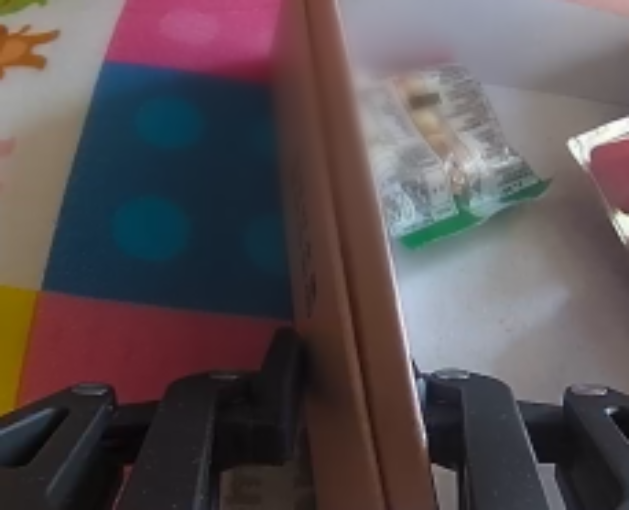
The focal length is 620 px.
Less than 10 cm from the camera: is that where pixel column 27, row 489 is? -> yes
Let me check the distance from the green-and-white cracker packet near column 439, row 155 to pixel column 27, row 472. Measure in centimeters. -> roughly 17.2 cm
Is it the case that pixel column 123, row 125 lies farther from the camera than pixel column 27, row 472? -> yes
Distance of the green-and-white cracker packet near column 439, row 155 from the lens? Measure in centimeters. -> 21.0 cm or so.
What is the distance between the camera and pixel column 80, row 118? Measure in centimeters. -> Around 20.0 cm.
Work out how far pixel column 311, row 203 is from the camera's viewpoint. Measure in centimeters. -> 14.4 cm or so.
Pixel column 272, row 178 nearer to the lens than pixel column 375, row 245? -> no
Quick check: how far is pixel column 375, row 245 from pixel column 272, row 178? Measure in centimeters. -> Around 9.6 cm, point to point.
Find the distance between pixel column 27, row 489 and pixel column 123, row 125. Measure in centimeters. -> Around 15.7 cm.
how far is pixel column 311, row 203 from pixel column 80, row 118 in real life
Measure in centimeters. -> Best guess: 10.3 cm.
